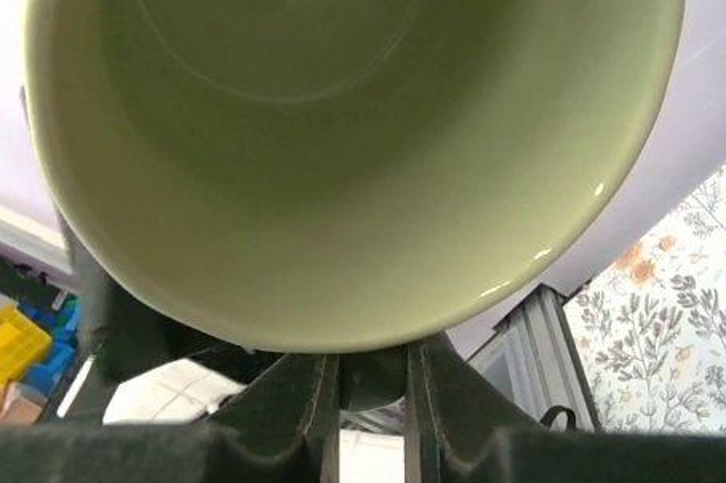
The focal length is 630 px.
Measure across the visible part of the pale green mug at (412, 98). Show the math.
Actual size ~ 8.7 cm
Opposite edges: (27, 98), (661, 98)
Size in pixels = 661 - 27 = 634 px
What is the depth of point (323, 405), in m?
0.09
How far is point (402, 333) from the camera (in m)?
0.11
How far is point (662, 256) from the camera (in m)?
0.64
